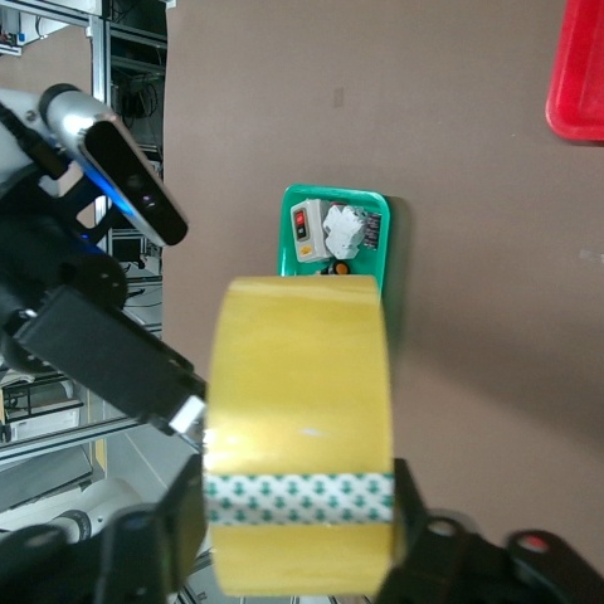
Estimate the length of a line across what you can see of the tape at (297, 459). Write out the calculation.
Actual size ~ 4.9 cm
Opposite edges: (205, 437), (390, 434)
Apparent size = sqrt((390 - 205)**2 + (437 - 434)**2) = 185 px
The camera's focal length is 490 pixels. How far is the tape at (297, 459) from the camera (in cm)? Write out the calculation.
Distance from the camera = focal length * actual size / apparent size = 490 * 4.9 / 185 = 13.0 cm
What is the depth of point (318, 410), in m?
0.13
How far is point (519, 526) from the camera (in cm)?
62.7
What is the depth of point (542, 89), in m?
0.55
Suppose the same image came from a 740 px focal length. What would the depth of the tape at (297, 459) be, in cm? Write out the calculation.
Distance from the camera = focal length * actual size / apparent size = 740 * 4.9 / 185 = 19.6 cm
